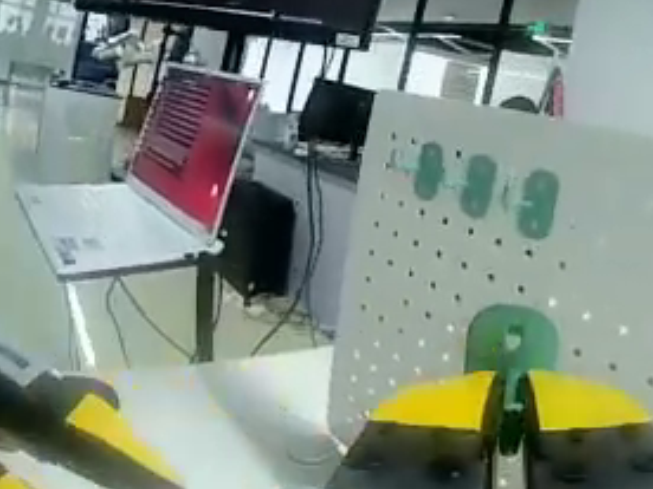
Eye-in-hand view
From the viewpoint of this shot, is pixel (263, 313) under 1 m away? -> no
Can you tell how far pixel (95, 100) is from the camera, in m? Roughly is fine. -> 3.76
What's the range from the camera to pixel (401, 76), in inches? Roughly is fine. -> 179
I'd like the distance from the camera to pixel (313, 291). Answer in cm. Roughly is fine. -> 267
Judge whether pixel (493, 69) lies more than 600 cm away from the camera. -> no
